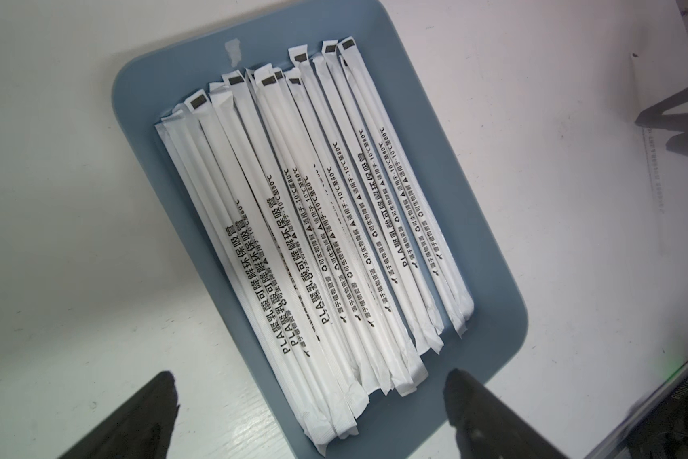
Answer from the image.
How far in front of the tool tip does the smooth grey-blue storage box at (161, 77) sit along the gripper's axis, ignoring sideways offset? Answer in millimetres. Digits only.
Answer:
123
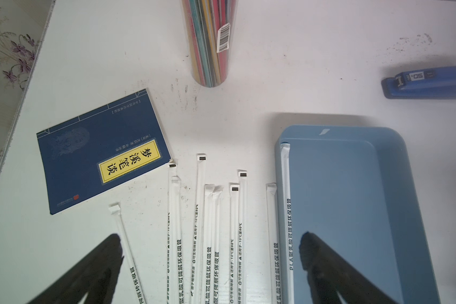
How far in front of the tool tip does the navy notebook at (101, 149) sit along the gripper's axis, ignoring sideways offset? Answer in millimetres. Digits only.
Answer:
186
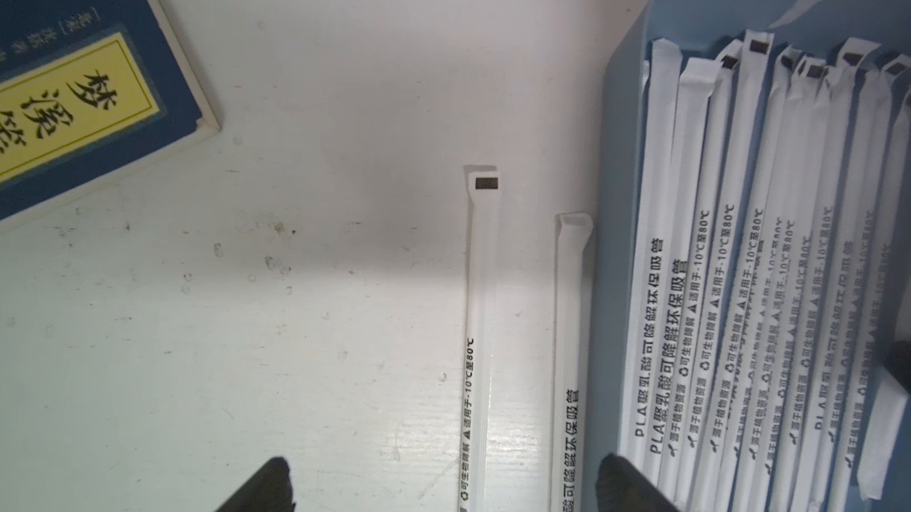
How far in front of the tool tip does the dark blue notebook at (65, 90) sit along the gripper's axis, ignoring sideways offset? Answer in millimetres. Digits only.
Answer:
92
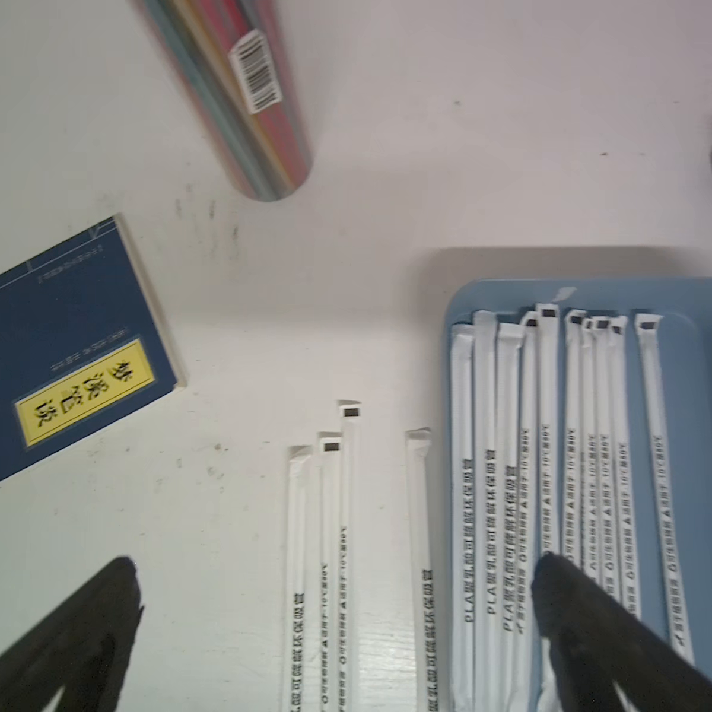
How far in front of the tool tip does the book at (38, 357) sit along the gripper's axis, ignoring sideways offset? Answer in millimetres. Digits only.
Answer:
178
